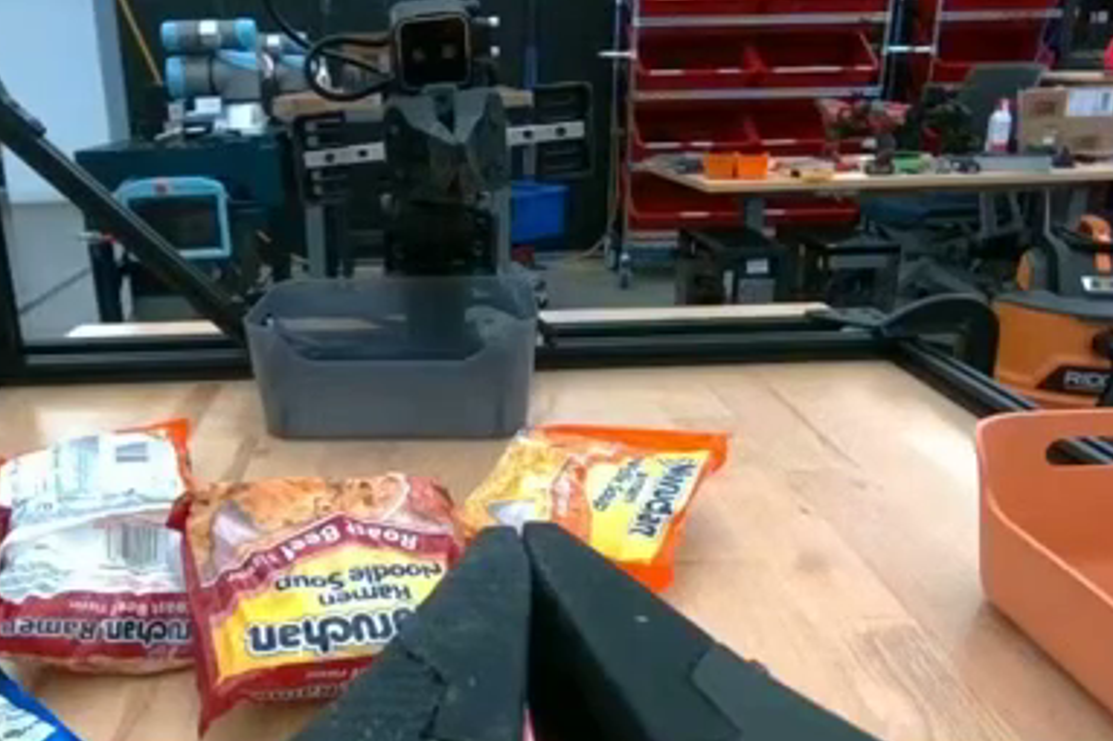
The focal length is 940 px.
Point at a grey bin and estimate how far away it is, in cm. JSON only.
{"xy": [376, 335], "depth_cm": 68.5}
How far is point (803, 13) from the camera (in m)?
3.672
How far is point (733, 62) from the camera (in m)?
3.797
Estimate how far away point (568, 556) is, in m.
0.094
